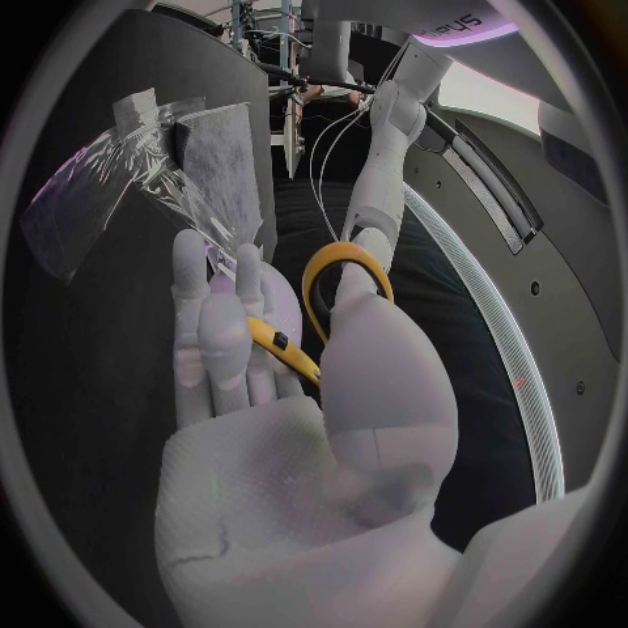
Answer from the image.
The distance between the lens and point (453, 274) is 133.6cm.
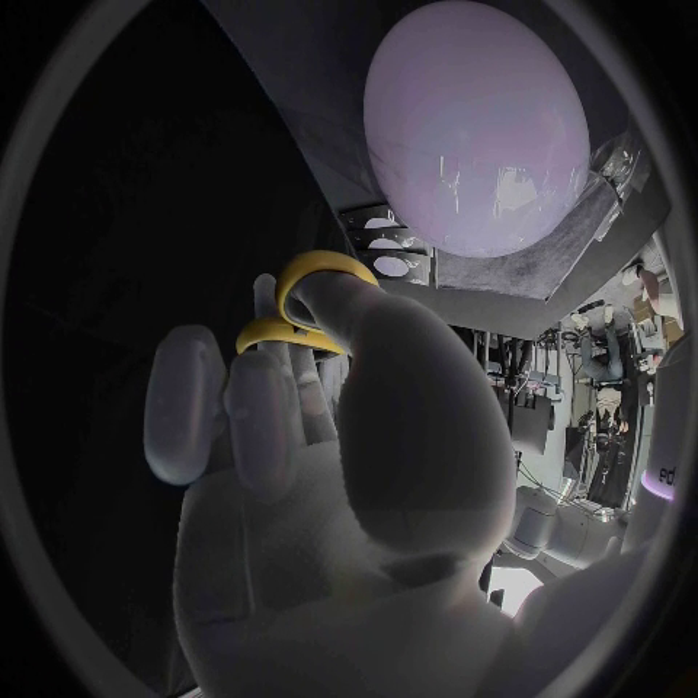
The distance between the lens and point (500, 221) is 8.6cm.
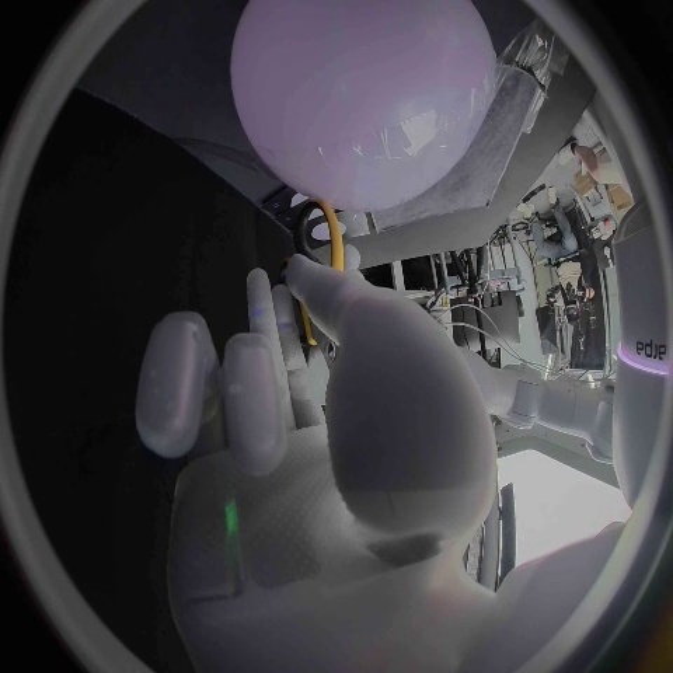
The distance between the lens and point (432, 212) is 36.9cm.
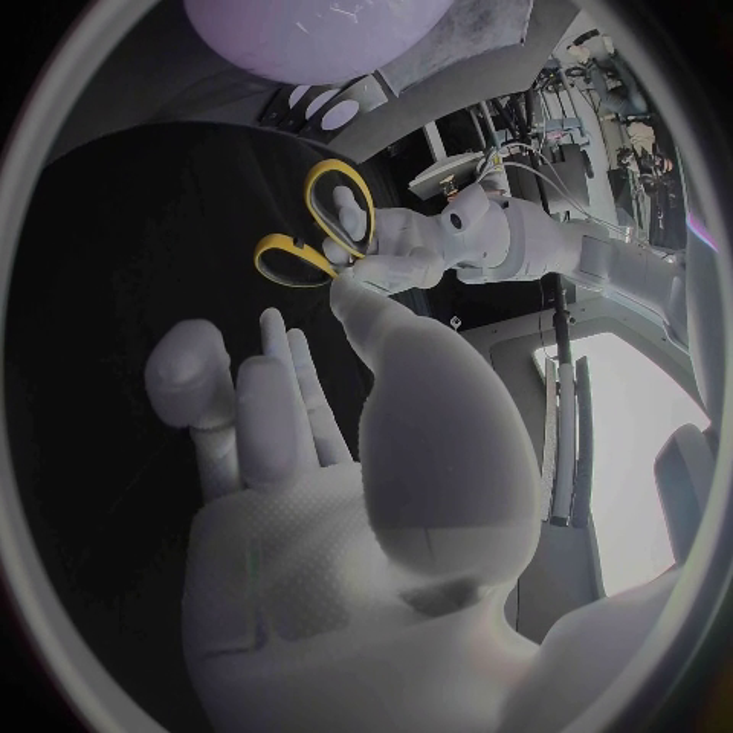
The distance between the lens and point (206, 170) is 41.8cm.
